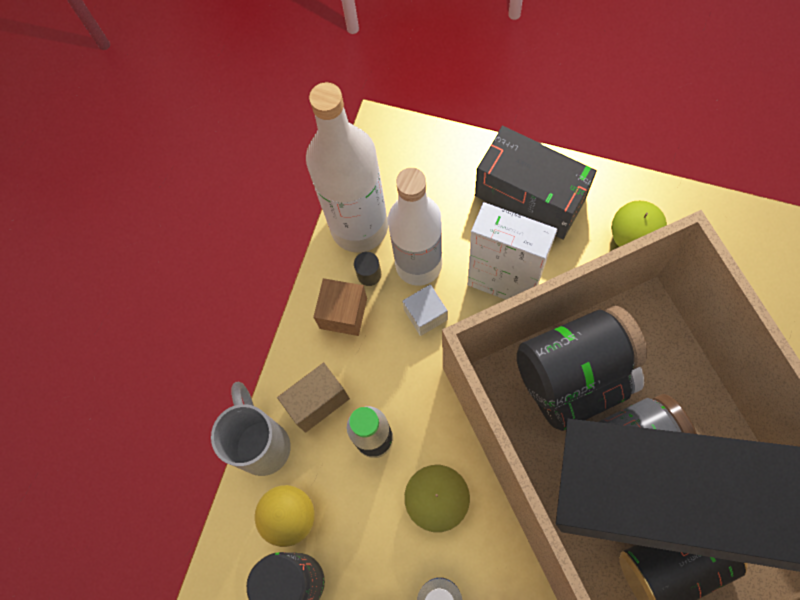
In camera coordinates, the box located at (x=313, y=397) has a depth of 895mm.
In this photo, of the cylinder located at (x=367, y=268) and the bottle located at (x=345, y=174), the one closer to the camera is the bottle.
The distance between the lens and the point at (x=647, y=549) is 824mm.
